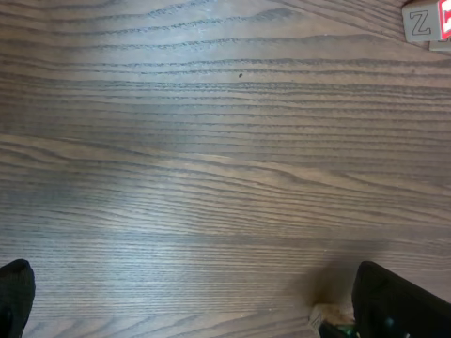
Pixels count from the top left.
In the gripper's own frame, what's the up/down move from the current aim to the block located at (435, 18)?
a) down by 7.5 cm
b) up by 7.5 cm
b
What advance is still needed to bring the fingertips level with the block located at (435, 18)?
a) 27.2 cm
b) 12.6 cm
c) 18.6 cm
c
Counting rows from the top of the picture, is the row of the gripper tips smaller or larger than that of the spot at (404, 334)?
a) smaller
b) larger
a
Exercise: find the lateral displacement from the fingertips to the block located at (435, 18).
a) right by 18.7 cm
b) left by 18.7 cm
a
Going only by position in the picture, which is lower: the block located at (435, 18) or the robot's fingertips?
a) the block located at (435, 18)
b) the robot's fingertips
b
